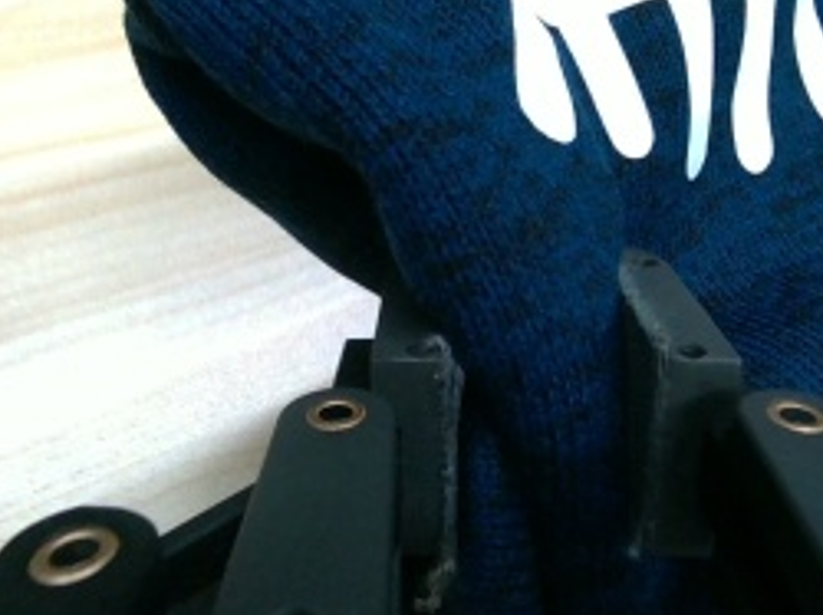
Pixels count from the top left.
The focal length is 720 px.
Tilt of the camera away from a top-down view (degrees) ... 29
